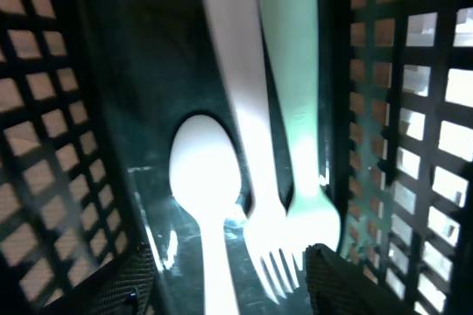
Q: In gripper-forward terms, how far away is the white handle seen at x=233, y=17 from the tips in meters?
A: 0.057 m.
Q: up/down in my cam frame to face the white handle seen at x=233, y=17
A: Up.
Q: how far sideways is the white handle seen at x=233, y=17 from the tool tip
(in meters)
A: 0.005 m to the right.
